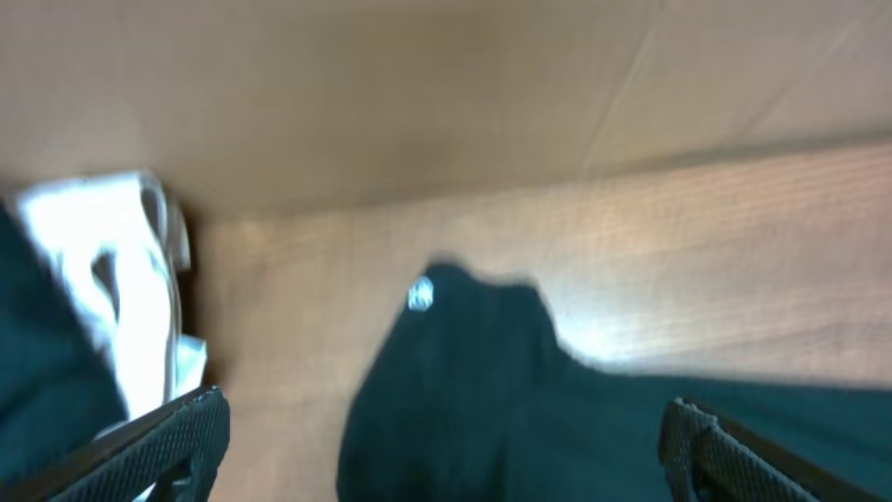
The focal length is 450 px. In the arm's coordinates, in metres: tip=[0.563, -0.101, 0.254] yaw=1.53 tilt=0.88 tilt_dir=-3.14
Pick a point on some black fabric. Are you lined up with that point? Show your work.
Black fabric: pixel (488, 420)
Where the gripper would land if lowered vertically: (461, 443)
Offset right in the image ≈ 0.019 m
Offset up in the image ≈ 0.016 m
Image right, in the arm's axes = (cos(yaw), sin(yaw)) = (cos(1.53), sin(1.53)) = (0.041, 0.999)
Image up, in the arm's axes = (-sin(yaw), cos(yaw)) = (-0.999, 0.041)
Move = offset right · image right + offset up · image up = 0.019 · (0.041, 0.999) + 0.016 · (-0.999, 0.041) = (-0.015, 0.020) m
New position = tip + move = (0.563, -0.101) + (-0.015, 0.020) = (0.548, -0.081) m
Distance to move = √((-0.015)² + 0.020²) = 0.025 m
Lined up (within 0.02 m)? 0.025 ≥ 0.02, so no
